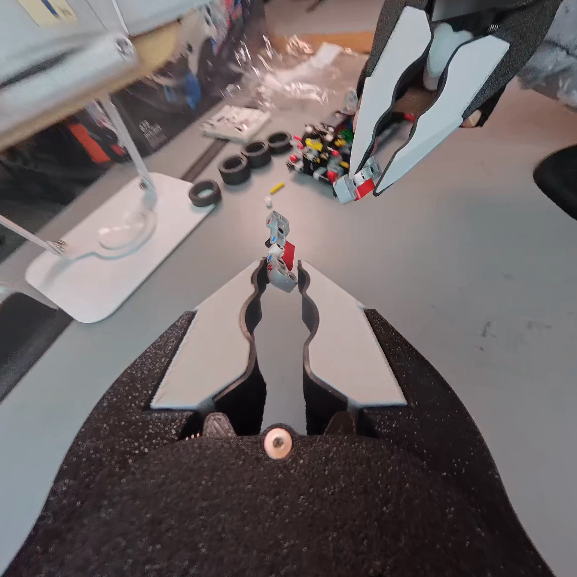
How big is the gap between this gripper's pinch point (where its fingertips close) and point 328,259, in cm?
12.0

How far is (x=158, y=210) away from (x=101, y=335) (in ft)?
0.590

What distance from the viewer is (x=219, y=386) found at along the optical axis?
0.221 feet

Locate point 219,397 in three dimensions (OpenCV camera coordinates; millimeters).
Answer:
(-18, 29, 65)

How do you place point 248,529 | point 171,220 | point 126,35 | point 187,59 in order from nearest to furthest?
point 248,529 → point 126,35 → point 171,220 → point 187,59

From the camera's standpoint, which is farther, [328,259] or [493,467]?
[328,259]

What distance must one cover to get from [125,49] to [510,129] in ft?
1.488

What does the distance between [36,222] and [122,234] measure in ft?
6.063

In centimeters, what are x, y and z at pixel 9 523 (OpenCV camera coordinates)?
(-20.8, 17.5, 18.0)

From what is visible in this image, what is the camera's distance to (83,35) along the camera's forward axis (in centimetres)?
17.9

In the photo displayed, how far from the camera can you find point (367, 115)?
0.552 ft

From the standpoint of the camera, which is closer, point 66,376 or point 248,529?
point 248,529

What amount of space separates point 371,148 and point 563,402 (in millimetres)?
228

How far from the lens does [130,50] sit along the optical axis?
0.198 meters

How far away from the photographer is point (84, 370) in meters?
0.234

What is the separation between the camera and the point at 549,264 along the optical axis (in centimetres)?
22.6

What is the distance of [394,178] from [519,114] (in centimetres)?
34.3

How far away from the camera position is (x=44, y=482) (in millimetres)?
191

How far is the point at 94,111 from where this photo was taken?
35.6 cm

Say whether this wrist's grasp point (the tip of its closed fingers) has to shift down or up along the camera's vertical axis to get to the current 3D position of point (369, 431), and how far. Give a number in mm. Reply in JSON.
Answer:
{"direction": "down", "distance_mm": 51}

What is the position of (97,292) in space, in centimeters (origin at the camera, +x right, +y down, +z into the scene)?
(-21.8, 0.5, 27.6)

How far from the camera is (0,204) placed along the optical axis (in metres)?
1.630

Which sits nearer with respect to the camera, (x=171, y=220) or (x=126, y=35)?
(x=126, y=35)

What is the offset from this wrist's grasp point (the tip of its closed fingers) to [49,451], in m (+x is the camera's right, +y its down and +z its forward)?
(-0.199, 0.150, 0.049)

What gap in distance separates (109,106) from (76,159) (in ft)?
6.603

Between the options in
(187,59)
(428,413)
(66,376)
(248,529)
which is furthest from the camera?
(187,59)

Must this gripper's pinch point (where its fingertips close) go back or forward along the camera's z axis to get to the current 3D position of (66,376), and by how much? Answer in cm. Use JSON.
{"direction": "forward", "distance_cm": 8.1}
